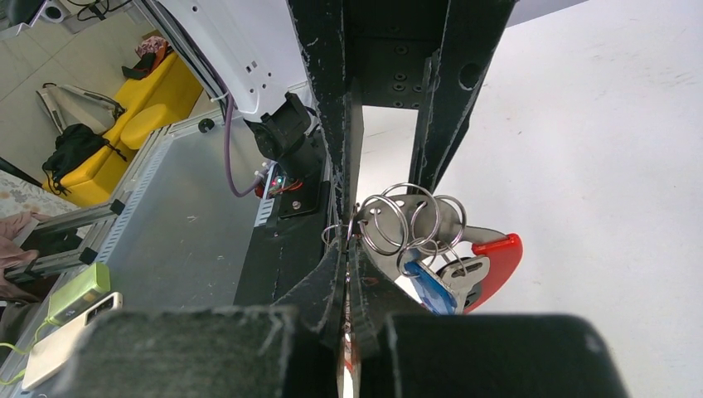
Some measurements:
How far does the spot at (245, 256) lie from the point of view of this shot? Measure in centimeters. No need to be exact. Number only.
55

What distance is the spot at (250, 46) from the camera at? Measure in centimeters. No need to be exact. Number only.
47

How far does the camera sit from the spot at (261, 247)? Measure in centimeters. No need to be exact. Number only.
55

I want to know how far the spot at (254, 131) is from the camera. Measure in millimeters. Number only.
550

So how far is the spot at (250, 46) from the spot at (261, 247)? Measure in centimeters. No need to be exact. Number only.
28

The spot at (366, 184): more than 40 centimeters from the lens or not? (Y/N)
Y

